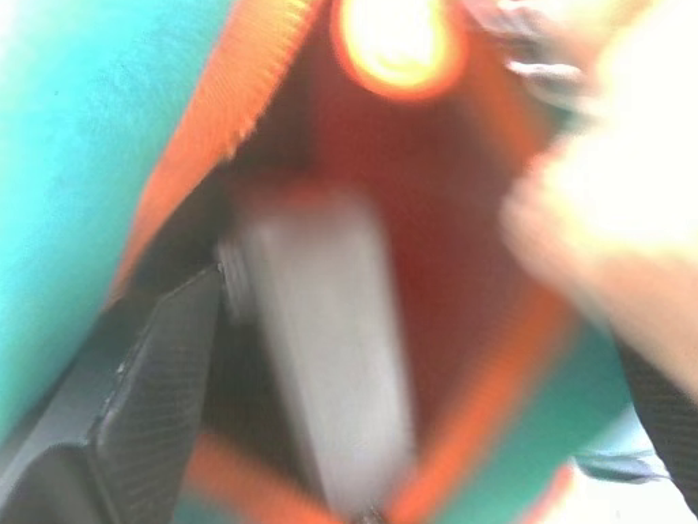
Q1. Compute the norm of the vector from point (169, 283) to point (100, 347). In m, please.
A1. approx. 0.015 m

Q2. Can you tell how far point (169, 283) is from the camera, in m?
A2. approx. 0.079 m

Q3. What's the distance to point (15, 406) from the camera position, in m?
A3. approx. 0.066 m

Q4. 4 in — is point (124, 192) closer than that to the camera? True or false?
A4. true

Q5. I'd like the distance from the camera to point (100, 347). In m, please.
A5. approx. 0.067 m

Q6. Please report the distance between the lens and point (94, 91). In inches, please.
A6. approx. 2.5 in

